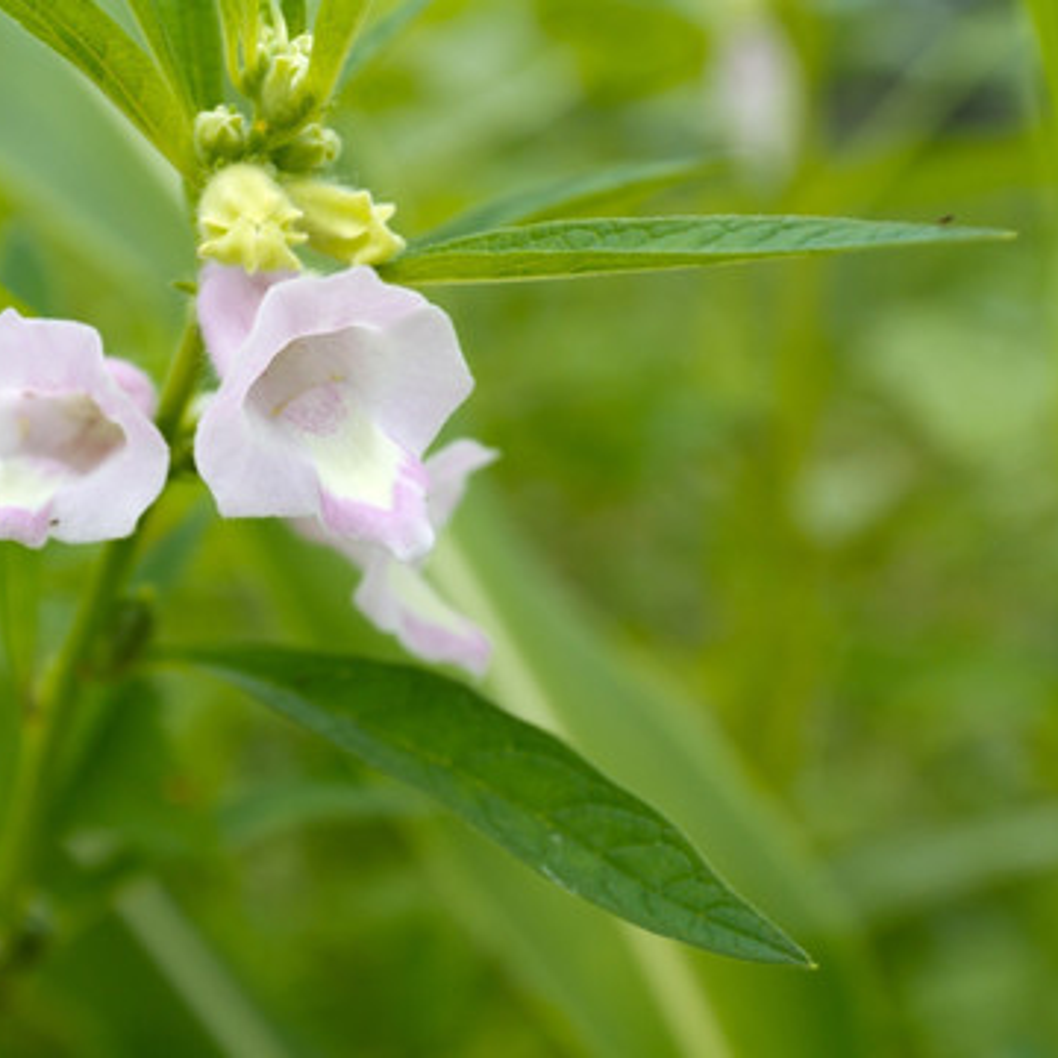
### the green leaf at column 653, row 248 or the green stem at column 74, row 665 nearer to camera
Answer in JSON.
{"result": "green leaf"}

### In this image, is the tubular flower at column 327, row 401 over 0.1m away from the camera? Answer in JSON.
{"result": true}

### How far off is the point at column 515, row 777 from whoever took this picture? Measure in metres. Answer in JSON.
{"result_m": 0.250}

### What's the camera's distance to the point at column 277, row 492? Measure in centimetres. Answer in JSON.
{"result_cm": 23.3}

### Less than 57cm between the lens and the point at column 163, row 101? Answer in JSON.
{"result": true}

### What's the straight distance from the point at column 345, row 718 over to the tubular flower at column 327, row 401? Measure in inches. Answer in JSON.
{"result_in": 1.4}

